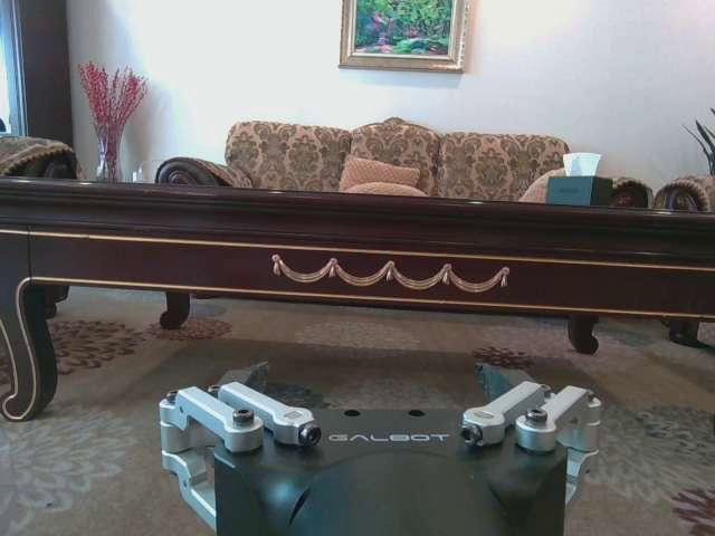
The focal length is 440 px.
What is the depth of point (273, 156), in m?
2.632
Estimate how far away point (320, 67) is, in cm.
284.9
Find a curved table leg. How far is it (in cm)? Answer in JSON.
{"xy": [24, 326], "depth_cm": 90.7}
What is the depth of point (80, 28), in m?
2.884
